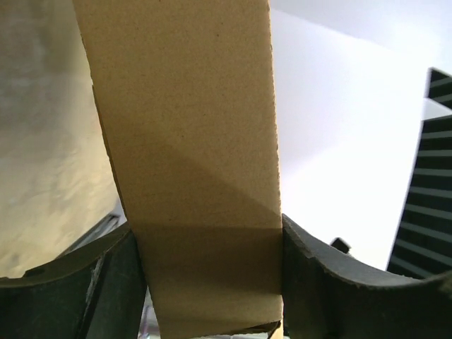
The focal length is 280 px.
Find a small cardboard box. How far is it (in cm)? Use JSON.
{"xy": [182, 73], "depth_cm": 9.8}
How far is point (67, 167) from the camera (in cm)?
34.7
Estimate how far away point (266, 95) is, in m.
0.10
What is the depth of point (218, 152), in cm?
10.6
